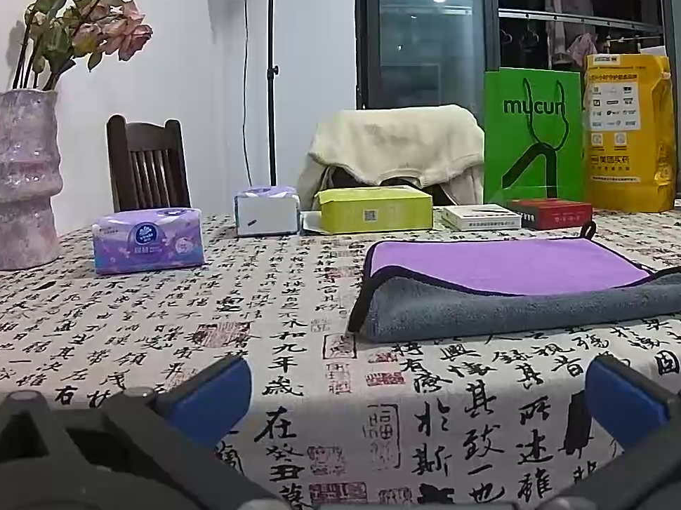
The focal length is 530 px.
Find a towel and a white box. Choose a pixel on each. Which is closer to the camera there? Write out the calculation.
Towel: pixel (424, 144), depth ≈ 177.2 cm
White box: pixel (265, 211), depth ≈ 77.5 cm
Comparison: 77.5 < 177.2
Answer: white box
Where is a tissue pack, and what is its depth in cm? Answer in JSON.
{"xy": [132, 240], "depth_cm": 54.1}
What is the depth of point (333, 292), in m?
0.484
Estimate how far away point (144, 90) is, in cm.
125.0
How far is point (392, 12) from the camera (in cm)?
237.6
